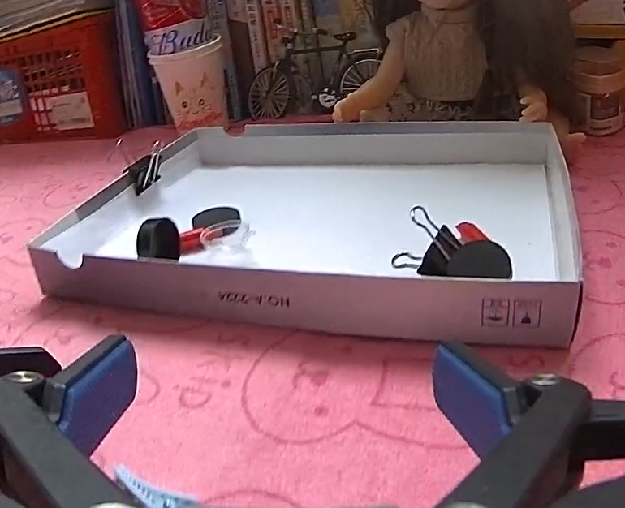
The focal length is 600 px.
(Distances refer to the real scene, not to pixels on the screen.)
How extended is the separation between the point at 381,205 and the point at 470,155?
96 millimetres

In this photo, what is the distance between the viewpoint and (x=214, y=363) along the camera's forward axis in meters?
0.280

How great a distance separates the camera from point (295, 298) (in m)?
0.287

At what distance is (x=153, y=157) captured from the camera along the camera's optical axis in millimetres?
449

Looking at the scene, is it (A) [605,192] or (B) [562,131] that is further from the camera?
(B) [562,131]

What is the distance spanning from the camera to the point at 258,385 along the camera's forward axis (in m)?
0.264

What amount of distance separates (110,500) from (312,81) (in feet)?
1.979

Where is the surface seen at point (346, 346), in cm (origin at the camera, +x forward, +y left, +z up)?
(28.4, -1.6, -4.3)

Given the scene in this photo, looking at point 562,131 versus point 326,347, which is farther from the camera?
point 562,131

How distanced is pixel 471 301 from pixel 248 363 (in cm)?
10.5

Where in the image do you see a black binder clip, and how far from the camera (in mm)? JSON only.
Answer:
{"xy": [440, 243], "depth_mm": 327}

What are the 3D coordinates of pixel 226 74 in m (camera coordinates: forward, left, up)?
(0.655, 0.097, 0.201)

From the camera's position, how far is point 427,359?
0.269 meters

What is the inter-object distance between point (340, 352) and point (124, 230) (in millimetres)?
206

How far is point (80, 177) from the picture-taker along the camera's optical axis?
0.556 m

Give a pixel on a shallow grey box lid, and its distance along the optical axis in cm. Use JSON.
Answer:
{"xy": [299, 311], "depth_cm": 29.0}

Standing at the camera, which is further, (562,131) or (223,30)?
(223,30)

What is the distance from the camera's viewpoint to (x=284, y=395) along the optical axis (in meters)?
0.258

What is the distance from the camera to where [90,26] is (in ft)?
2.031
